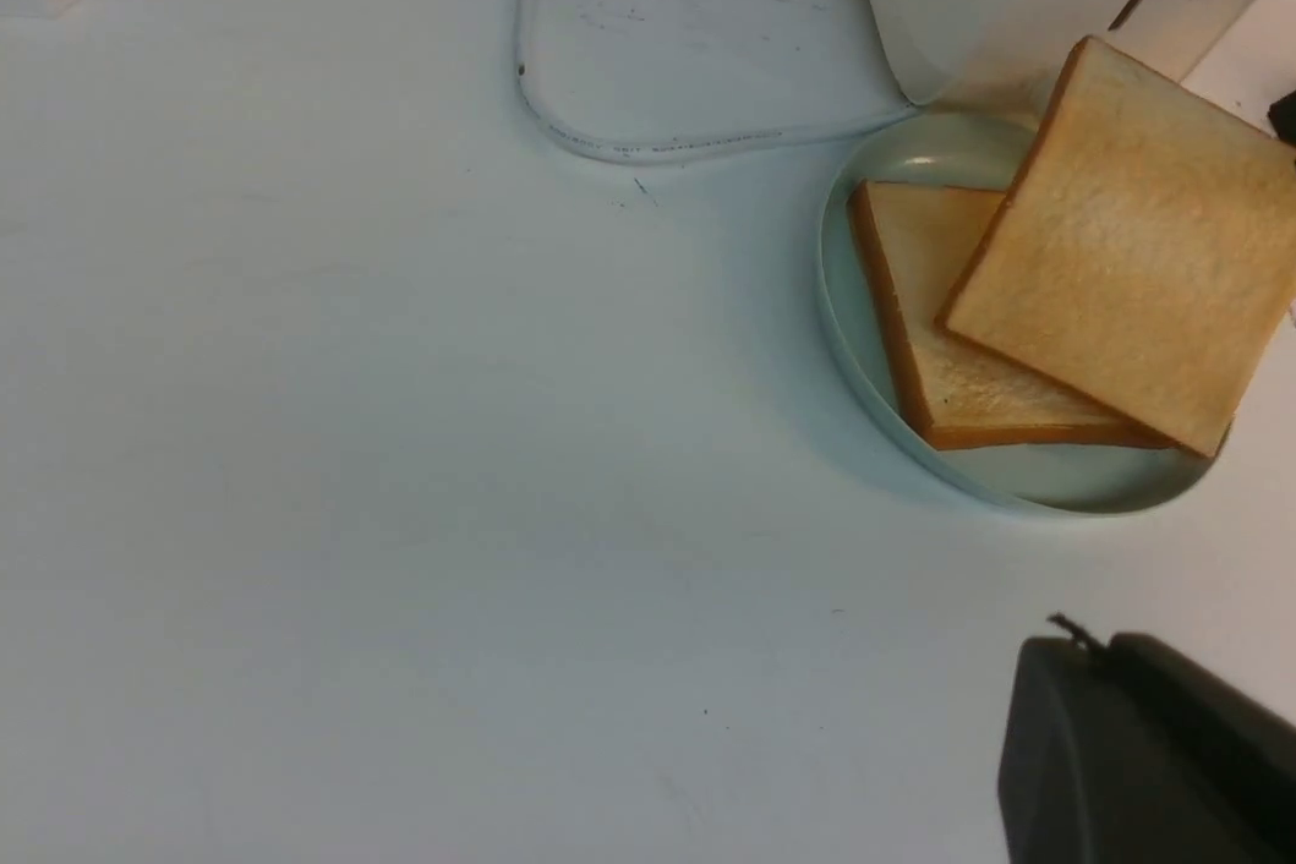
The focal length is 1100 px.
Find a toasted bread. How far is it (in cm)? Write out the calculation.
Pixel: (1157, 238)
Edge pixels: (1078, 389), (1218, 109)
Size in pixels = sqrt((1218 - 1078)**2 + (389 - 109)**2) = 313 px
Physical size ~ 11.2 cm
Distance from the camera = focal length * physical size / size in pixels = 1100 * 11.2 / 313 = 39.4 cm
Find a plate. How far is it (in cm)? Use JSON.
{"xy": [939, 149], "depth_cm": 47.5}
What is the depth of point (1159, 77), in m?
0.402
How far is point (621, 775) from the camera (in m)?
0.329
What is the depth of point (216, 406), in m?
0.343
